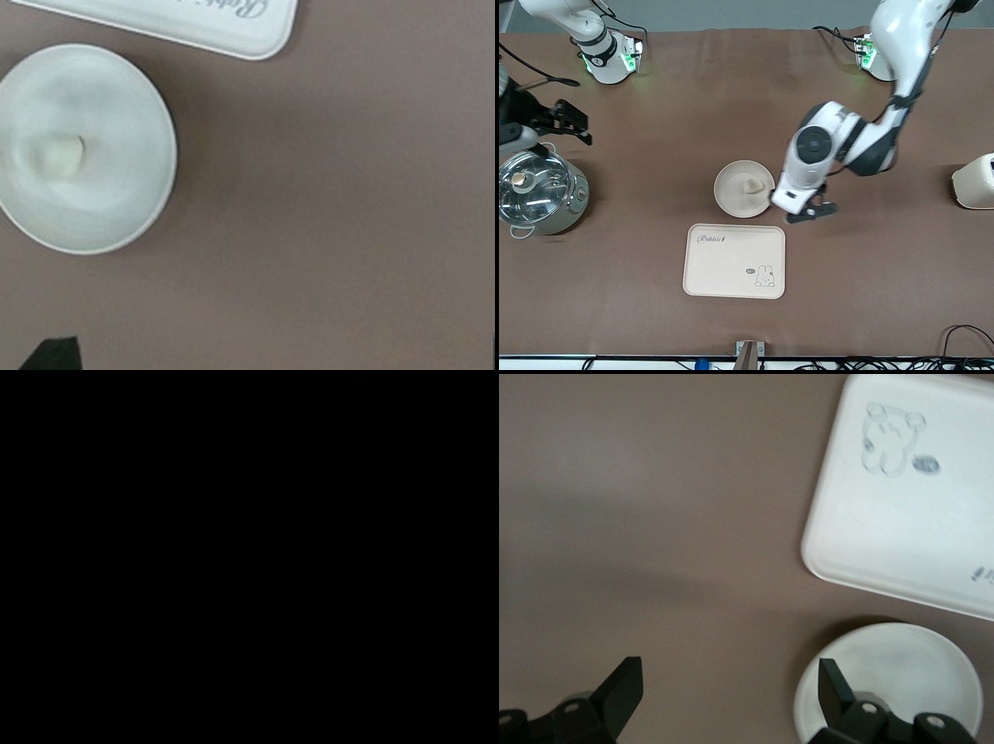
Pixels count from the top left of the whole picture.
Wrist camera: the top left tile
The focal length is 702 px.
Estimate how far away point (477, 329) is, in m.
0.621
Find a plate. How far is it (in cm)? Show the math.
Location: (114, 199)
Edge pixels: (6, 76), (152, 222)
Size in pixels = √((152 - 6)² + (222 - 76)²) = 206 px
Actual size ≈ 19.9 cm
Distance from the camera = focal length × actual size / size in pixels = 702 × 19.9 / 206 = 67.8 cm
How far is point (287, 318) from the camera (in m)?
0.654
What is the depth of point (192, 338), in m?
0.673
